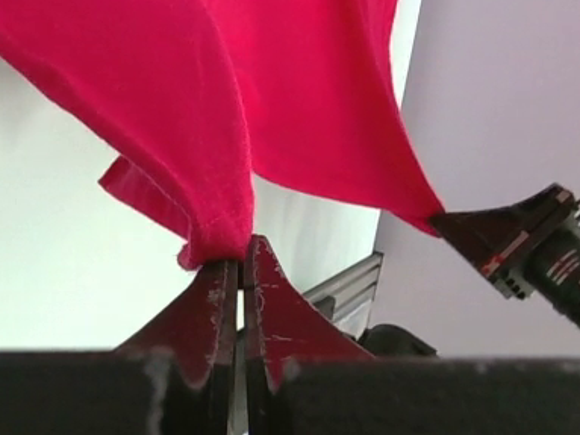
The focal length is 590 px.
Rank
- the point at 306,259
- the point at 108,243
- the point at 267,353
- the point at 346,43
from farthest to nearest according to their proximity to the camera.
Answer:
1. the point at 306,259
2. the point at 346,43
3. the point at 108,243
4. the point at 267,353

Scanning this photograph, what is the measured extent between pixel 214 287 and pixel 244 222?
0.039 meters

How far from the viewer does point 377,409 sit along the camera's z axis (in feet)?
0.111

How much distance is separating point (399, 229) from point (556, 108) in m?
0.290

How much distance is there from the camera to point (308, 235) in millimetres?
672

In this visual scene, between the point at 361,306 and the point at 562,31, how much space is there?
48.5 centimetres

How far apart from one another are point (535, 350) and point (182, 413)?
938 millimetres

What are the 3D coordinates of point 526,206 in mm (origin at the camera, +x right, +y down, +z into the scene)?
(200, -10, 518)

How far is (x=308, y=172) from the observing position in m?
0.498

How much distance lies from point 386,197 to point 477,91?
41.6 centimetres

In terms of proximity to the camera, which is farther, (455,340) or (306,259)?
(455,340)

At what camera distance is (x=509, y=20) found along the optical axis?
83.6 centimetres

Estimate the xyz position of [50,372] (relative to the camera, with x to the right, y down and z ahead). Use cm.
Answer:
(-1.4, 0.9, 3.4)

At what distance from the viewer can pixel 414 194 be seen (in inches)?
21.31

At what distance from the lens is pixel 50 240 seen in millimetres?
324

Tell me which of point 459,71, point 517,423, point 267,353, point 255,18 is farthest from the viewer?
point 459,71

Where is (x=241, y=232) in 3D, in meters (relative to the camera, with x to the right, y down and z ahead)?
(-0.011, 0.003, 0.137)

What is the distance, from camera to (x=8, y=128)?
10.96 inches

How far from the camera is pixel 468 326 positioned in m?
0.934

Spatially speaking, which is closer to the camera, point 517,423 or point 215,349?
point 517,423

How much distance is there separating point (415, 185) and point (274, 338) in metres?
0.470

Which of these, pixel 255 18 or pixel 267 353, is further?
pixel 255 18

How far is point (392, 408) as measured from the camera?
0.034m
